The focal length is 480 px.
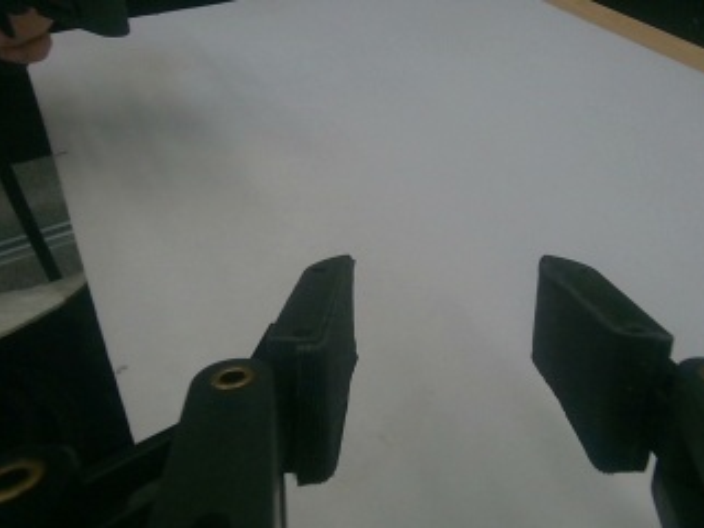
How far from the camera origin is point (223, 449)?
0.057 meters

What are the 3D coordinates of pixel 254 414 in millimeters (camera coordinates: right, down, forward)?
(-12, 19, 62)

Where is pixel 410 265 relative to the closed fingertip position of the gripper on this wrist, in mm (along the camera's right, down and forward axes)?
(14, -6, 152)

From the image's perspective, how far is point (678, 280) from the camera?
0.246 m

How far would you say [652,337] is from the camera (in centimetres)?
6.7

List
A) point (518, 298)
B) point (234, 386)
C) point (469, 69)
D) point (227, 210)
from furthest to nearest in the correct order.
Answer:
1. point (469, 69)
2. point (227, 210)
3. point (518, 298)
4. point (234, 386)

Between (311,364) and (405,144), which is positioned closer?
(311,364)

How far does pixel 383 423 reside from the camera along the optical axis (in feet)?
0.666

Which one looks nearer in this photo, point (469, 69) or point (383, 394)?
point (383, 394)

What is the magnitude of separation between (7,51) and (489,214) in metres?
0.310

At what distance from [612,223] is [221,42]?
1.240 ft

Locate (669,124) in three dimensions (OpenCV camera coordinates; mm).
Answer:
(246, -108, 348)

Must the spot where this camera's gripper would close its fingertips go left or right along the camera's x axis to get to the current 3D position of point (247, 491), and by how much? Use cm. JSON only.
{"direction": "left", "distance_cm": 2.9}

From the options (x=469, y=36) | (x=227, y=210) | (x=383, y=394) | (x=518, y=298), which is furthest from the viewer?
(x=469, y=36)

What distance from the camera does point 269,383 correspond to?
0.068 metres

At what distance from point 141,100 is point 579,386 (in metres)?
0.399

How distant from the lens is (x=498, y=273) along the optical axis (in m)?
0.255

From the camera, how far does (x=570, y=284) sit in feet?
0.275

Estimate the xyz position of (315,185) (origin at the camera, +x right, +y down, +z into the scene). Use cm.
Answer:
(-2.3, -5.0, 31.1)

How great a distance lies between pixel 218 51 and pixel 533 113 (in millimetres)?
285

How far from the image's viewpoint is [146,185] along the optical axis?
1.038 ft

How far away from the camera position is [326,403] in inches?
2.83

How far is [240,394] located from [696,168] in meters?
0.363

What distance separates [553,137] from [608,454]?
0.313 meters

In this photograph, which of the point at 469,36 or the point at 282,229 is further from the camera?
the point at 469,36

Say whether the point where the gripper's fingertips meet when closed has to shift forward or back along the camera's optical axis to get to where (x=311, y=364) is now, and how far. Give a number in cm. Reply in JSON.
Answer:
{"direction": "back", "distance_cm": 4.1}

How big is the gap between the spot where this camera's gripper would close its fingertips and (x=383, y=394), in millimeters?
113
